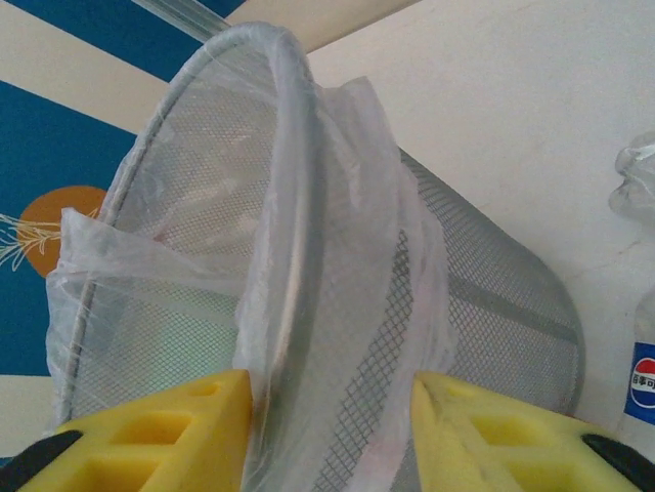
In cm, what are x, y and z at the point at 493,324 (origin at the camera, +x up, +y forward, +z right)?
(-3.6, 18.5, 7.8)

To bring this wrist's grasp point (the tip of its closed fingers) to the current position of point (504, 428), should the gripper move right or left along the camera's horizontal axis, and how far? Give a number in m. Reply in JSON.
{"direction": "right", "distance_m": 0.031}

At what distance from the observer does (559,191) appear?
329mm

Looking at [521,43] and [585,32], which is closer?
[585,32]

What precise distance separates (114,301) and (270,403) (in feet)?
0.814

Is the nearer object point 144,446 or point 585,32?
point 144,446

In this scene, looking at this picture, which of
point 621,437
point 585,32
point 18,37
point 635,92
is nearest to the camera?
point 621,437

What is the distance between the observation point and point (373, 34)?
1.918 ft

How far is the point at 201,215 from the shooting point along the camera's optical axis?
0.312 meters

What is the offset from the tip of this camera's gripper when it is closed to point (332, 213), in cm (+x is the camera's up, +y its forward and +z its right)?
(4.1, 0.4, 0.0)

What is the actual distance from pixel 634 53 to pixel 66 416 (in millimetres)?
482

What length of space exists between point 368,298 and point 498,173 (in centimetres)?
31.8

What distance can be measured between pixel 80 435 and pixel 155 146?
9.69 inches

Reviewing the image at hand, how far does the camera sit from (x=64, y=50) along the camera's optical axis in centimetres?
60.6

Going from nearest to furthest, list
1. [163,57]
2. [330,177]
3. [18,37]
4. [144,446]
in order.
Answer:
[144,446] → [330,177] → [18,37] → [163,57]

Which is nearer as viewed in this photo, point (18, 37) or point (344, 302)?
point (344, 302)

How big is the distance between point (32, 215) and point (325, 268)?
0.668m

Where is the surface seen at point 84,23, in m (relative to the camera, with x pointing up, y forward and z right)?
(0.346, 0.619, -0.375)

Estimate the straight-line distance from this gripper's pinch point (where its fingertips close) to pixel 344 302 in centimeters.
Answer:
2.1

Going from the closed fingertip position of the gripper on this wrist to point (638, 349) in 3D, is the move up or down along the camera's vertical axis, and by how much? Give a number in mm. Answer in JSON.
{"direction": "down", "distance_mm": 25}

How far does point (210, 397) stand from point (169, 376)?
9.58 inches

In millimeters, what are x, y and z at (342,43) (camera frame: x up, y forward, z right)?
(324, 641, 27)

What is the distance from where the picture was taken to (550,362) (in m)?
0.230

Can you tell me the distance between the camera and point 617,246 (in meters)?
0.288

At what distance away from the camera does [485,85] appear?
411 mm

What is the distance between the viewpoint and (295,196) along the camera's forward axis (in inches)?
3.69

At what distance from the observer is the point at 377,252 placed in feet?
0.360
